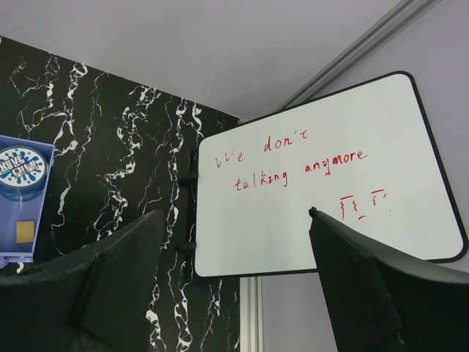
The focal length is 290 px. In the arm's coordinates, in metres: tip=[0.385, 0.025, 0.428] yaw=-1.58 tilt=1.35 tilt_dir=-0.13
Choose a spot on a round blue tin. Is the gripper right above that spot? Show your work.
Round blue tin: pixel (23, 166)
Where the gripper would land: (114, 285)
Error right in the picture ≈ -0.158 m
Error up in the picture ≈ 0.145 m
Picture right, in the arm's axes = (cos(yaw), sin(yaw)) = (cos(-1.58), sin(-1.58)) = (-0.009, -1.000)
Picture up, in the arm's axes = (-sin(yaw), cos(yaw)) = (1.000, -0.009)
Move = error right × picture right + error up × picture up = -0.158 × (-0.009, -1.000) + 0.145 × (1.000, -0.009) = (0.146, 0.157) m
Goal = tip + move = (0.385, 0.025) + (0.146, 0.157) = (0.531, 0.182) m
Distance to move = √(0.146² + 0.157²) = 0.214 m
Lined up (within 0.02 m)? 0.214 ≥ 0.02, so no
